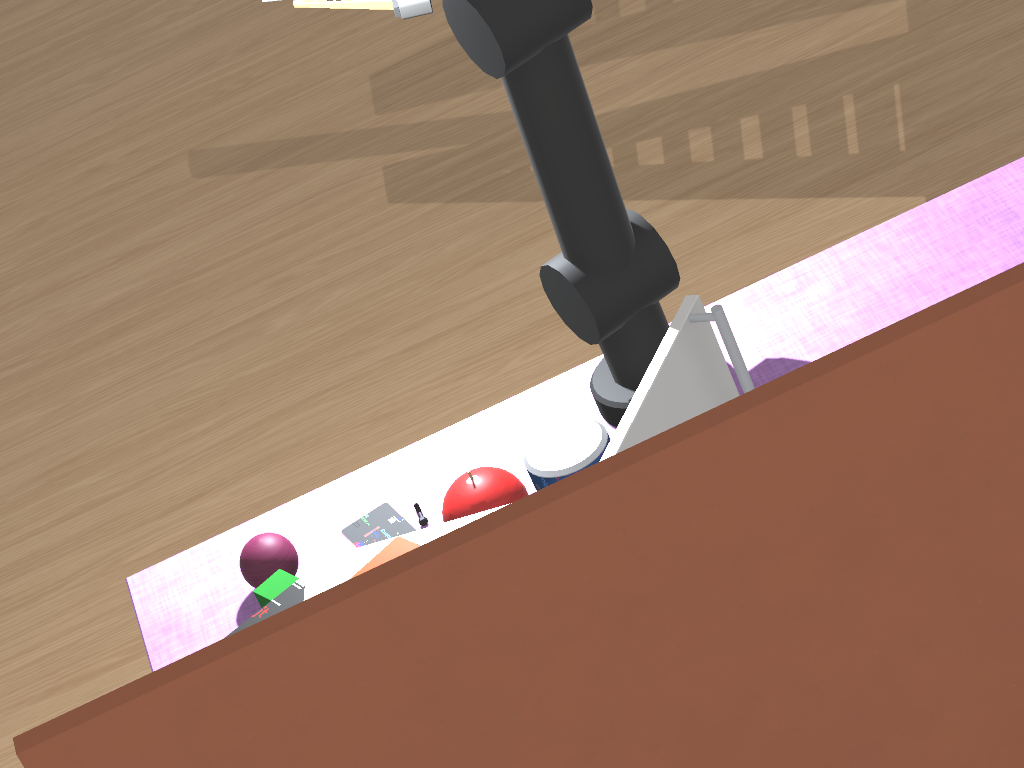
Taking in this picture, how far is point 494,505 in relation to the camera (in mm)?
3108

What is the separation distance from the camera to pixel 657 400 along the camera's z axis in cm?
301.9

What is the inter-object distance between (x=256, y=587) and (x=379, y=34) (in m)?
3.021

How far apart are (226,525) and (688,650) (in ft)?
8.826

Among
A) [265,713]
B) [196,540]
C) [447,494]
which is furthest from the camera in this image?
[196,540]

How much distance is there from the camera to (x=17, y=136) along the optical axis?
20.726ft

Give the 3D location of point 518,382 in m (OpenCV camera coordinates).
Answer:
(0.010, -0.002, 5.063)

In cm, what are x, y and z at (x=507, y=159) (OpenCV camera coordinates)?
(-0.8, -37.5, 560.1)

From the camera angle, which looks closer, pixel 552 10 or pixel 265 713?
pixel 265 713

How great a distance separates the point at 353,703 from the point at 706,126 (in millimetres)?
3197

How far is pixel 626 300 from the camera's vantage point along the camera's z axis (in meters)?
3.154

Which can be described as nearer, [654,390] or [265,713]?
[265,713]

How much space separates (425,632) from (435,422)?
272.0 centimetres

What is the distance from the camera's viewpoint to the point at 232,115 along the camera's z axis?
6075mm

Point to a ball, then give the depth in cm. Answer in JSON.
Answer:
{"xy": [267, 558], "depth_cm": 320.0}

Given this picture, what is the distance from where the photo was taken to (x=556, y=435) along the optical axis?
321.2 centimetres

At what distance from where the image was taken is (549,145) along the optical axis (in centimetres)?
304.2

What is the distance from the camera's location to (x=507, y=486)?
10.237 ft
